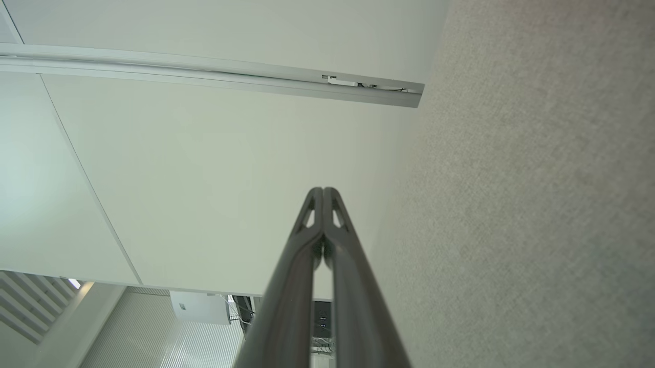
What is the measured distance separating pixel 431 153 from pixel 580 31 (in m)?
0.17

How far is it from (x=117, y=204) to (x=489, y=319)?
3.718 feet

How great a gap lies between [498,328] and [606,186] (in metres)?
0.11

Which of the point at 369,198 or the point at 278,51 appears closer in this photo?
the point at 278,51

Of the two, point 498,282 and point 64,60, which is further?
point 64,60

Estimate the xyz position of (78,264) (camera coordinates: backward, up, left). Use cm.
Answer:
(-109.0, -38.9, 113.3)

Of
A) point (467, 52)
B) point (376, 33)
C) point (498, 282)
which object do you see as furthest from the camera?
point (376, 33)

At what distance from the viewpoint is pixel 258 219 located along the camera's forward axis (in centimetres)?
91.9

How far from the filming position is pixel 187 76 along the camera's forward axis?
0.64 m

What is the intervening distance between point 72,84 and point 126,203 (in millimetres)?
422

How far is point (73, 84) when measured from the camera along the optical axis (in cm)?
64.7

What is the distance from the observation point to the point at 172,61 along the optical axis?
24.28 inches

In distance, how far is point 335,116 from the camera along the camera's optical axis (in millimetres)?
684

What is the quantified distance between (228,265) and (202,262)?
113 millimetres

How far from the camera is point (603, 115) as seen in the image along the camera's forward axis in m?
0.11

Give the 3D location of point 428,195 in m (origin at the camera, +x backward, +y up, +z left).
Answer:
(-0.284, -0.018, -0.116)

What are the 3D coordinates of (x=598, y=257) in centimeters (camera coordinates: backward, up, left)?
(-11.2, -3.7, -13.0)

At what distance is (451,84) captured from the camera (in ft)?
0.86

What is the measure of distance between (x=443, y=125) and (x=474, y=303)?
17.3cm

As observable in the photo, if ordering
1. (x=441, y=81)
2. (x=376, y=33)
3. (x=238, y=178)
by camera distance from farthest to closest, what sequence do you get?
(x=238, y=178)
(x=376, y=33)
(x=441, y=81)

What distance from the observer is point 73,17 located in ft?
1.81

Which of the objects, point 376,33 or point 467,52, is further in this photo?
point 376,33

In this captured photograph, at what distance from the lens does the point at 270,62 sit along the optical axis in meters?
0.61
